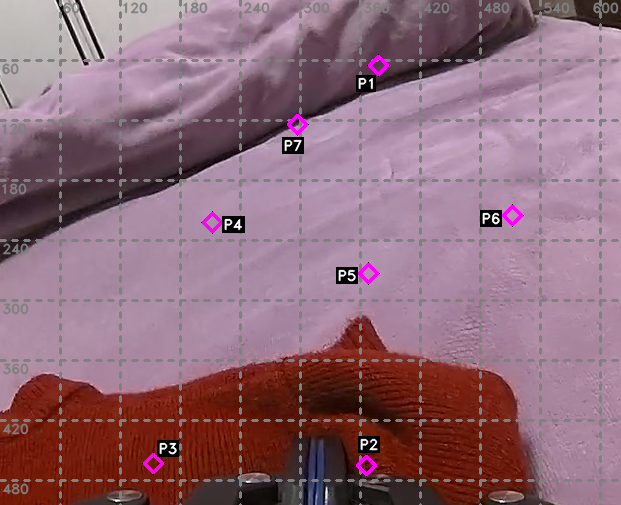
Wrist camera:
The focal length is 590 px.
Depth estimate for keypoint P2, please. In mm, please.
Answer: 123
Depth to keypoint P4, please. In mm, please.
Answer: 408
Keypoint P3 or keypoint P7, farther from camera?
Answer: keypoint P7
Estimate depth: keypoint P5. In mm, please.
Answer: 255
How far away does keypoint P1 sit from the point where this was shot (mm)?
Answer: 581
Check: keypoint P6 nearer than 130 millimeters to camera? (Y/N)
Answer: N
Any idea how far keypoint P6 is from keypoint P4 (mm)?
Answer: 224
